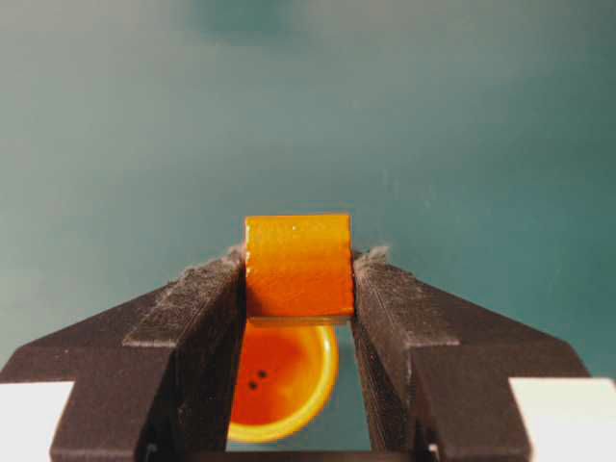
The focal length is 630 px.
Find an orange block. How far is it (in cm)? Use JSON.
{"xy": [298, 255], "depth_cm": 14.7}
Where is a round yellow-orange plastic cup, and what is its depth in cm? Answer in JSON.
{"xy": [287, 372], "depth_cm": 27.7}
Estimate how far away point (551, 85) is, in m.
0.36
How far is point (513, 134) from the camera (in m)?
0.35
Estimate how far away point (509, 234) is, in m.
0.32
